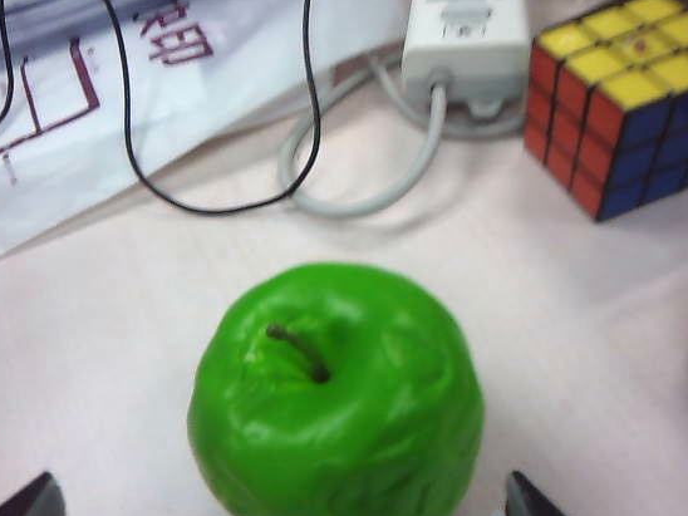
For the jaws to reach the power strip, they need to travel 6.4 centimeters right, 3.2 centimeters up and 20.6 centimeters forward.
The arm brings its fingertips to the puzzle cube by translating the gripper 10.4 centimeters right, 2.6 centimeters up and 13.1 centimeters forward.
